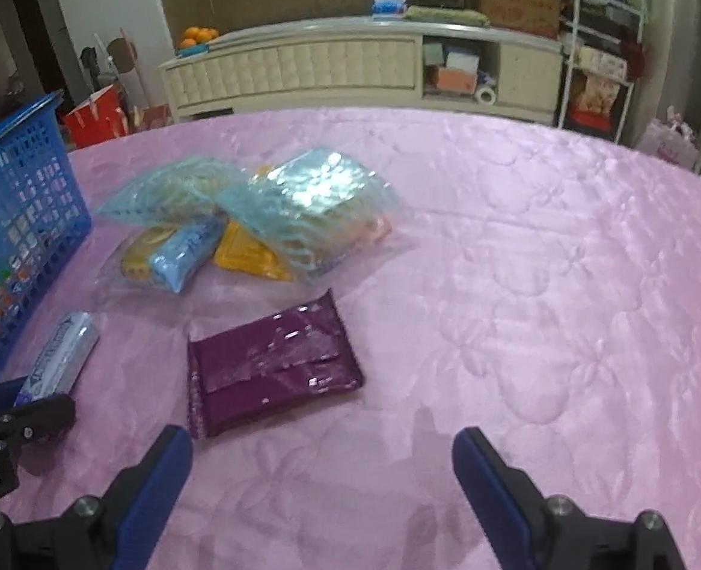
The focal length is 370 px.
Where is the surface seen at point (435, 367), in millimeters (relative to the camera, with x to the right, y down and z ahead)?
(38, 35, 157)

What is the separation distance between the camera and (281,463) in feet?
0.43

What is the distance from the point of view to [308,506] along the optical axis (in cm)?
11.8

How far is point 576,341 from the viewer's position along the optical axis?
0.16 metres

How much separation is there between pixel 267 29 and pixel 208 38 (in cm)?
27.8

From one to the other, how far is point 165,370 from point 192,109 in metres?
1.70

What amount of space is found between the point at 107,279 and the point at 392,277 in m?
0.19

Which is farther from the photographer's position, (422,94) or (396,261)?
(422,94)

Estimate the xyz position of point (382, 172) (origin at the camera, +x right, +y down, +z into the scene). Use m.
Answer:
(0.025, -0.087, 0.274)

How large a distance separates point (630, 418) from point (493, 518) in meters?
0.11

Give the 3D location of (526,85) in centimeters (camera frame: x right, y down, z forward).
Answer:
(72.6, -83.3, 121.9)

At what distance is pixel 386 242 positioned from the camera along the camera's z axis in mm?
217

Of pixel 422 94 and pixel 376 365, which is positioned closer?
pixel 376 365

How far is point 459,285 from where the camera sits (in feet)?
0.62

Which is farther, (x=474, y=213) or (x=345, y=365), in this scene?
(x=474, y=213)

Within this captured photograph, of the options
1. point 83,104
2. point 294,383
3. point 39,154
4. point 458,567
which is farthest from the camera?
point 83,104

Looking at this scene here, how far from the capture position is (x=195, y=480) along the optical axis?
124mm

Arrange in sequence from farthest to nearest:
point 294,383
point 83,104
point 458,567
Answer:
point 83,104, point 294,383, point 458,567

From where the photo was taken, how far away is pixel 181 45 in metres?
1.29

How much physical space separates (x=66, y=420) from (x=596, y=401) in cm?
25.7

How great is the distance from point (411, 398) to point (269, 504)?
72 millimetres

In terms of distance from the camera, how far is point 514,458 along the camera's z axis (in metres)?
0.12

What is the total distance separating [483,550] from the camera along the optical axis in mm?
101
